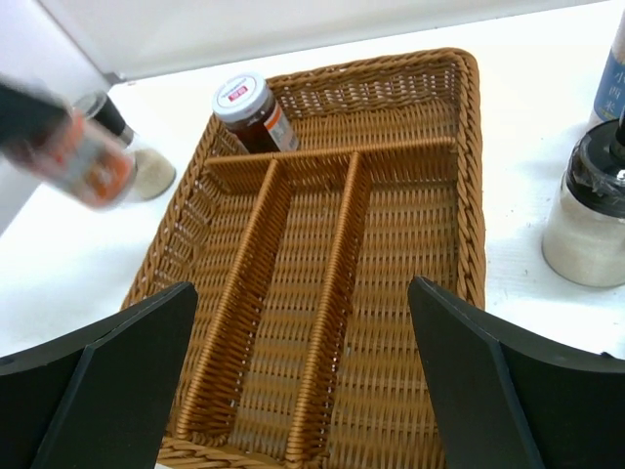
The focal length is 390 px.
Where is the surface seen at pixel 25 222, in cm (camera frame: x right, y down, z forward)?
(-45.1, -2.4, 59.4)

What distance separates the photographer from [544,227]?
0.312m

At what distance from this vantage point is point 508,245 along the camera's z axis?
31.4 cm

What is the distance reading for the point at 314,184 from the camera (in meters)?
0.396

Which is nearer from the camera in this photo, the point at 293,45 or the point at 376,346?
the point at 376,346

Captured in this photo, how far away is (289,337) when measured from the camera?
0.329 meters

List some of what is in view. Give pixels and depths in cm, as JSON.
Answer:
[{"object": "black-capped white bottle", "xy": [596, 215], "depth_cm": 21.9}]

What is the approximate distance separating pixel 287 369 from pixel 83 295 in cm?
29.6

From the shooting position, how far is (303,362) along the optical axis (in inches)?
12.24

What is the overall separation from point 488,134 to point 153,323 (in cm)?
37.2

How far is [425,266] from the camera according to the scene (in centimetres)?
32.1

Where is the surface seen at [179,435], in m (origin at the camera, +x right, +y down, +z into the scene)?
(-0.092, 0.135, 0.260)

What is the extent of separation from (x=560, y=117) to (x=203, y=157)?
14.23 inches

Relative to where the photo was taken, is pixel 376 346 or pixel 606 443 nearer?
pixel 606 443

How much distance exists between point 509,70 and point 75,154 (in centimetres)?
43.2

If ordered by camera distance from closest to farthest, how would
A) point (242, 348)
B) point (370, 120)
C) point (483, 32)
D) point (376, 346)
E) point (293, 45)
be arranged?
point (376, 346) < point (242, 348) < point (370, 120) < point (483, 32) < point (293, 45)

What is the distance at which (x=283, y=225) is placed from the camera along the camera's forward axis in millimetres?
390

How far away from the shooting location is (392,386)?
278 millimetres
